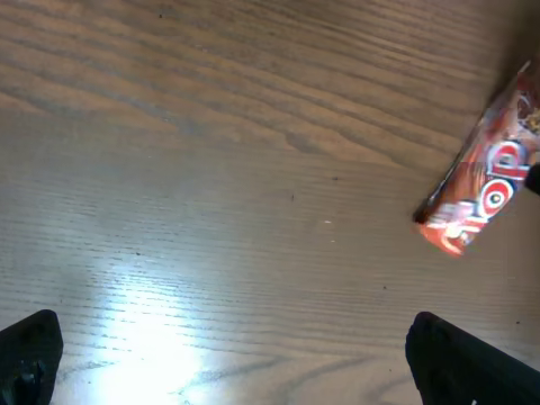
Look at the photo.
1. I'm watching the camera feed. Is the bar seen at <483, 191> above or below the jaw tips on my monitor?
The bar seen at <483, 191> appears above the jaw tips in the picture.
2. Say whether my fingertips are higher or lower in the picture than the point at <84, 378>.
In the picture, the fingertips appear higher than the point at <84, 378>.
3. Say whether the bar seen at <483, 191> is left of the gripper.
no
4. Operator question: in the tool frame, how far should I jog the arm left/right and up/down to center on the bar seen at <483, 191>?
It's 8.4 in right and 2.1 in down.
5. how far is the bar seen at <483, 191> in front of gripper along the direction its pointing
About 8.3 in along the axis.
